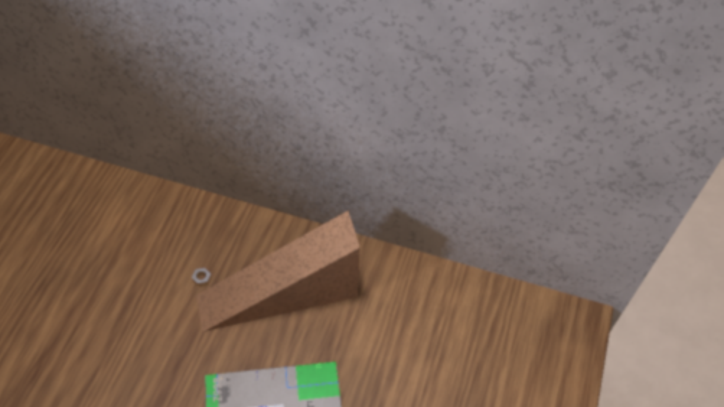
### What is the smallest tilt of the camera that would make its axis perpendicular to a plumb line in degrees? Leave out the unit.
53

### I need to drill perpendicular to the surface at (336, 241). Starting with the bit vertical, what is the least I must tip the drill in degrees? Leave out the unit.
30

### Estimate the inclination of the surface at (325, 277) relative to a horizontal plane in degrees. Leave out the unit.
90

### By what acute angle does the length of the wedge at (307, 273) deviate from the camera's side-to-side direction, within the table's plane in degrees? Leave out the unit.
15

